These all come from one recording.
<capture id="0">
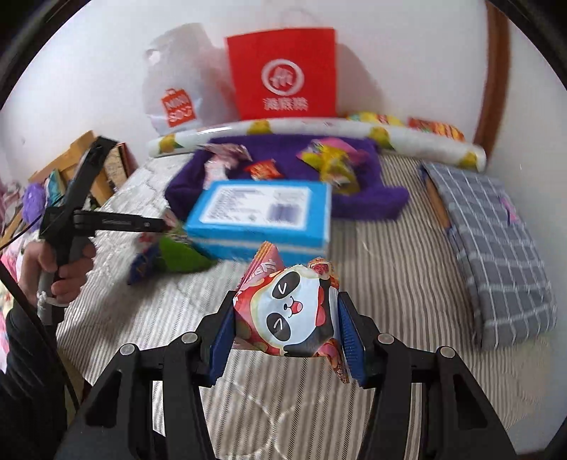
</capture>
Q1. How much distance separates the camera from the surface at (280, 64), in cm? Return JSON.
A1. {"estimate_cm": 33.7}

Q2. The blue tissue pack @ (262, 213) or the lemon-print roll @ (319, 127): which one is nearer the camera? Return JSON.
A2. {"estimate": "blue tissue pack"}

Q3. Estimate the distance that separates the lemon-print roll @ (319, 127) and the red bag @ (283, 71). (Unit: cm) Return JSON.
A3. {"estimate_cm": 14.5}

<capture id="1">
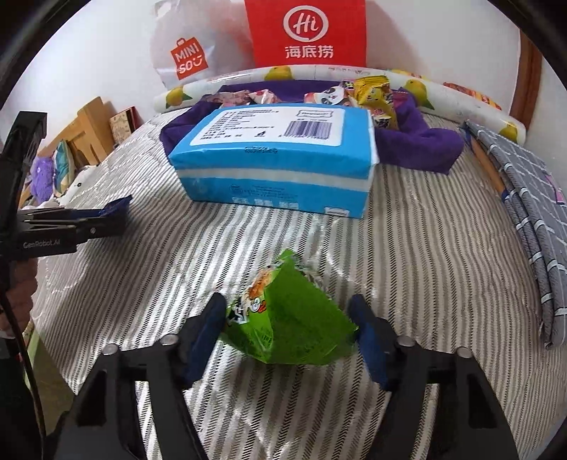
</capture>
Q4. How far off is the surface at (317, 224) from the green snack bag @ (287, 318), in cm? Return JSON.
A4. {"estimate_cm": 9.1}

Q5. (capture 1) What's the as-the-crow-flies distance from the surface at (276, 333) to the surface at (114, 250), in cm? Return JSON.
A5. {"estimate_cm": 18.9}

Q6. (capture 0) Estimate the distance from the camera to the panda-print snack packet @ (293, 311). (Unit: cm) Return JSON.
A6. {"estimate_cm": 9.3}

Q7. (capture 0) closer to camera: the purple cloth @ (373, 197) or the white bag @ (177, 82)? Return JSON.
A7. {"estimate": "purple cloth"}

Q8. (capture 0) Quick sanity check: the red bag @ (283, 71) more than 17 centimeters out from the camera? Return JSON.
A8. {"estimate": true}

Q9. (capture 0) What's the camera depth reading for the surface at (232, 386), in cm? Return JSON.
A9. {"estimate_cm": 16.6}

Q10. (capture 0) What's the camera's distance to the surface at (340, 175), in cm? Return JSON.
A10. {"estimate_cm": 28.8}

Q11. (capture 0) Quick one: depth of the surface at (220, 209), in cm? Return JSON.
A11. {"estimate_cm": 23.4}

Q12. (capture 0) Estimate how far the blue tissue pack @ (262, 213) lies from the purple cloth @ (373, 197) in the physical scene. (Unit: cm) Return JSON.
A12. {"estimate_cm": 14.7}

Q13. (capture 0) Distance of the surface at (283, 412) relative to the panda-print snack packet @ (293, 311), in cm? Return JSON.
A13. {"estimate_cm": 13.4}

